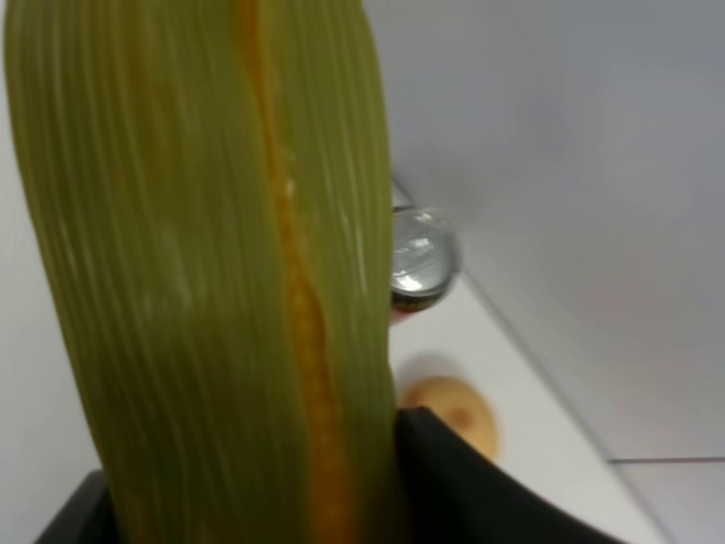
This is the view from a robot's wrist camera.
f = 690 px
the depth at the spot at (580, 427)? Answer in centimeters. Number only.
48.9
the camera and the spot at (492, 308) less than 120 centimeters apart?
Yes.
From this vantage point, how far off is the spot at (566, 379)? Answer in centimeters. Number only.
49.4
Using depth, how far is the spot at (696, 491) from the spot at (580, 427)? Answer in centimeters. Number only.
9.4
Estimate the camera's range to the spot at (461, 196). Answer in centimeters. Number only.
51.3
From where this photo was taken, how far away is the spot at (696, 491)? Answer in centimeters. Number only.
49.2
